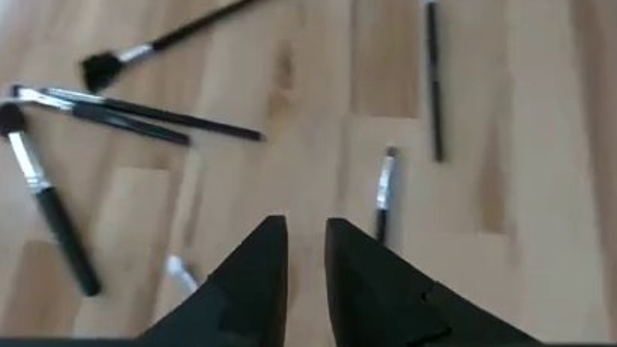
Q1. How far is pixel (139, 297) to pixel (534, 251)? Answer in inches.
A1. 8.0 inches.

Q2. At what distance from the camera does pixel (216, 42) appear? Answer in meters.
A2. 0.309 meters.

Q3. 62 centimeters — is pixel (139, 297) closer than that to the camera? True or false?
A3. True.

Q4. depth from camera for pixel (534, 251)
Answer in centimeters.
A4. 25.0 centimeters.

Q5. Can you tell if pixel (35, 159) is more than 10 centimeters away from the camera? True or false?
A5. True.

